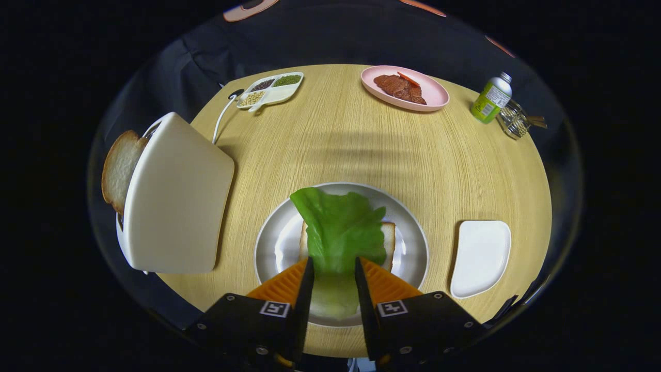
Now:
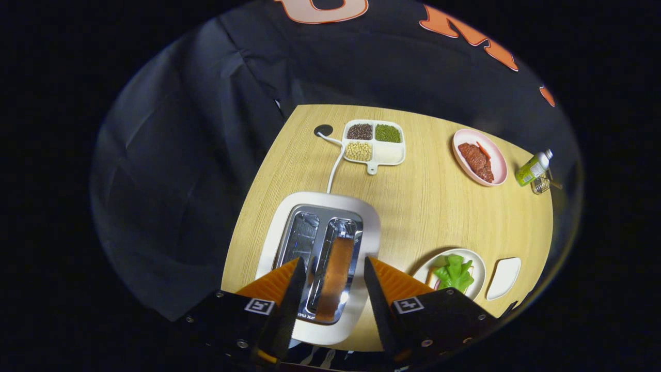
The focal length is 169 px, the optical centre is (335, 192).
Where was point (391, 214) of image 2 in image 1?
[265, 146]
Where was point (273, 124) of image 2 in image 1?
hidden
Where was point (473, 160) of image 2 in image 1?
[389, 86]
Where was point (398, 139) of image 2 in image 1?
[295, 82]
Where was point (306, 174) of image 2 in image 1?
[209, 128]
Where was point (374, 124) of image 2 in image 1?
[278, 77]
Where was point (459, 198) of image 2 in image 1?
[365, 122]
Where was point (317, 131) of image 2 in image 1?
[231, 95]
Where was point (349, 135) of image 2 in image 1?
[251, 90]
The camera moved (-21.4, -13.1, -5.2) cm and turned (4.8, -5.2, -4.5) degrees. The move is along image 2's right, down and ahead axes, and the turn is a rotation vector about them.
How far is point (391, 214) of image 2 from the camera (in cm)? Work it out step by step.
Same point in image 1: (265, 146)
Lens distortion: too large to triangulate
Estimated depth ≈ 34.3 cm
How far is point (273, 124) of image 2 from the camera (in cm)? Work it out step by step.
Same point in image 1: hidden, so can't triangulate
Estimated depth ≈ 78.2 cm
